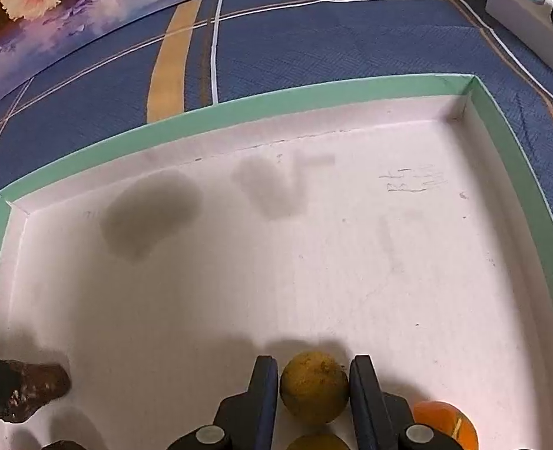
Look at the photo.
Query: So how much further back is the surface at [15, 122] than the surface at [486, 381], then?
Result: approx. 16.6cm
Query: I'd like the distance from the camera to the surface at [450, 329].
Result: approx. 12.4cm
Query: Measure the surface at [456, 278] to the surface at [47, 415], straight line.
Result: approx. 20.8cm
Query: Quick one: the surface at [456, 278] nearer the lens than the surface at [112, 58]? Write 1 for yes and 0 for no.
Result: 1
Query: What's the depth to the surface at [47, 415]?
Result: approx. 14.1cm
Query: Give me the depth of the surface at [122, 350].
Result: approx. 14.8cm
